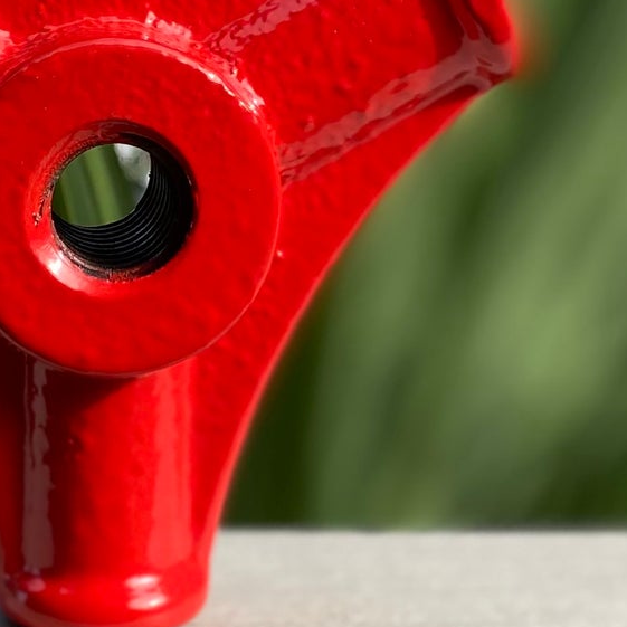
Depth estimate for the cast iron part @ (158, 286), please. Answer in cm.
Somewhere near 22.0 cm.

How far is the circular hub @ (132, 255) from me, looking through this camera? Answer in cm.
The depth is 23.0 cm.

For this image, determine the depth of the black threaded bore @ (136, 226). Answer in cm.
About 23.5 cm.

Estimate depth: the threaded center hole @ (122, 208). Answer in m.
The threaded center hole @ (122, 208) sits about 0.250 m away.

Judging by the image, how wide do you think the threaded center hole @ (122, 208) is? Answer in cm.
That'd be about 1.4 cm.

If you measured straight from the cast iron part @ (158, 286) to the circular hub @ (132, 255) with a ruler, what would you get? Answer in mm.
About 10 mm, straight-line.

